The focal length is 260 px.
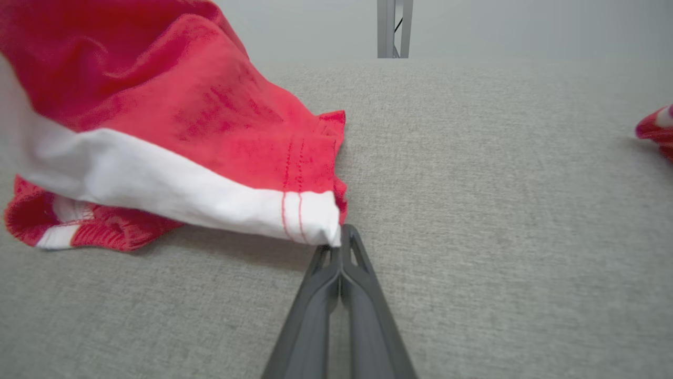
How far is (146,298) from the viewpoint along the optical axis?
117mm

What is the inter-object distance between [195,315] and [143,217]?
64 mm

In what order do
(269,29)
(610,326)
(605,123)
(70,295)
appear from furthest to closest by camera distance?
(269,29) > (605,123) > (70,295) > (610,326)

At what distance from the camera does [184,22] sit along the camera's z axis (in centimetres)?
12.0

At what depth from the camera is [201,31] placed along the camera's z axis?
123 millimetres

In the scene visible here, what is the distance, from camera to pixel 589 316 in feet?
0.303

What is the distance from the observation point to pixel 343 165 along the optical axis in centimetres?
15.9

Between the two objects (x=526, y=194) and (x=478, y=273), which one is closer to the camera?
(x=478, y=273)

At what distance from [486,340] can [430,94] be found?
0.621 ft

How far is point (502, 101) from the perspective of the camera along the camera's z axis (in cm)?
19.6

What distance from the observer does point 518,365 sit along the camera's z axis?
0.086m

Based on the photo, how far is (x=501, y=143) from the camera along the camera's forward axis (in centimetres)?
15.9

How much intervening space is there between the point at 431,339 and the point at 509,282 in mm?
41

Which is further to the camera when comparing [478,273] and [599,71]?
[599,71]

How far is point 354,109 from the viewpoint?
0.668ft

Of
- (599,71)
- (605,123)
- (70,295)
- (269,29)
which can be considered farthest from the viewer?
(269,29)

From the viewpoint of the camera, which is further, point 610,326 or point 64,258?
point 64,258

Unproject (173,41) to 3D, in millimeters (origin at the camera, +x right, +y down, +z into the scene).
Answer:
(-76, -78, 118)

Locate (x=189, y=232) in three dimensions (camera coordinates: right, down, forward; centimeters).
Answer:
(-7.7, 1.2, 13.7)

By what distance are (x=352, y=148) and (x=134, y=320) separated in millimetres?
145

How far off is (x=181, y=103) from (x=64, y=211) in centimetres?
11.3

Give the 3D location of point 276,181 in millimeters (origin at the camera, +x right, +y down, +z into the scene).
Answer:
(-24, -12, 106)

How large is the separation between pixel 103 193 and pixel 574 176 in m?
0.232
